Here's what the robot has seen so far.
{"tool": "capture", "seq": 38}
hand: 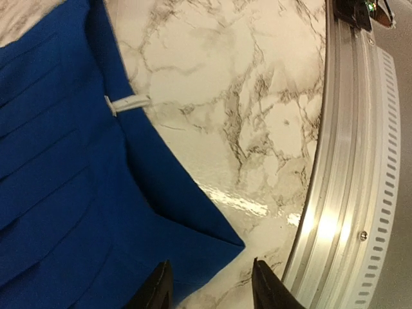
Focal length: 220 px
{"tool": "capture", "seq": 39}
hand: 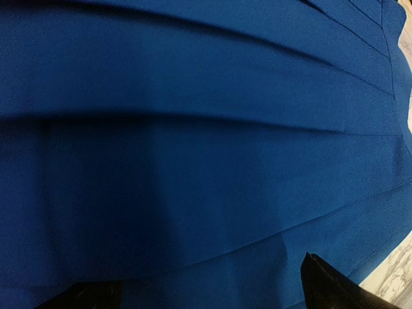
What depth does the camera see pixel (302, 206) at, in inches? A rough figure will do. Estimated at 5 inches.
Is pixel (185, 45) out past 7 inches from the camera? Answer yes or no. No
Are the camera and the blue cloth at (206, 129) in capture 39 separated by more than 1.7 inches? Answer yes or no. Yes
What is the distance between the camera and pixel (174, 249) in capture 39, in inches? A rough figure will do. About 3 inches.
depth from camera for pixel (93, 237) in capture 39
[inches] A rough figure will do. Approximately 3 inches.
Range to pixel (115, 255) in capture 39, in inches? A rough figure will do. It's about 3 inches away.
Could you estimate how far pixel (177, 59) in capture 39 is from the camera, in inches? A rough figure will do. Roughly 3 inches from the viewpoint.
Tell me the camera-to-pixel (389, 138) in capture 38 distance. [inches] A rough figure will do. Its depth is about 8 inches.
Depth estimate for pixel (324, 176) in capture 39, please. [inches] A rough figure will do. I'd estimate 5 inches.
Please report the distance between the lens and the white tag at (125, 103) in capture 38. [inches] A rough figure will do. Its depth is about 7 inches.
